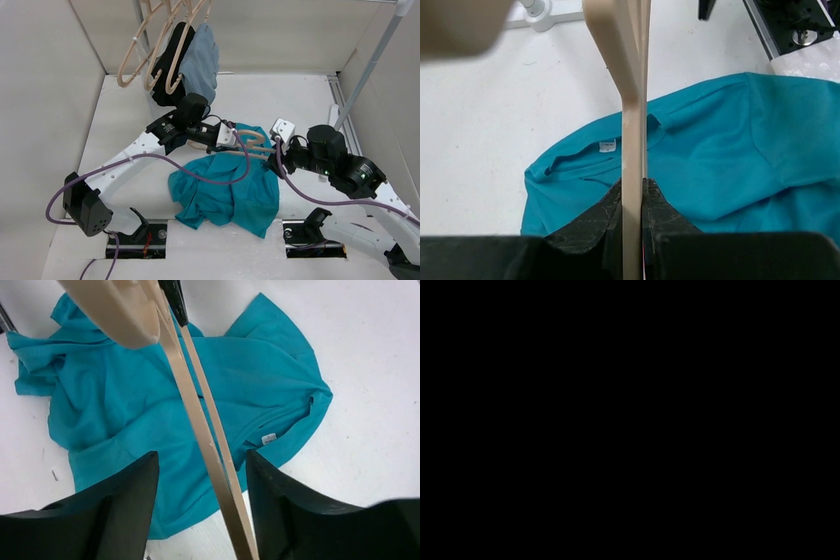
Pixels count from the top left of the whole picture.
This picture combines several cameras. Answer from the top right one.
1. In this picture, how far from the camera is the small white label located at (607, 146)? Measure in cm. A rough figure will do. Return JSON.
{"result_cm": 43}
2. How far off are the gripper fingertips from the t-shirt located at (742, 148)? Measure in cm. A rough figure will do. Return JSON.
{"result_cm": 24}
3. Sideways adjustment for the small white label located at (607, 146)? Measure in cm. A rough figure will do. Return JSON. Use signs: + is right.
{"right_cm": -5}
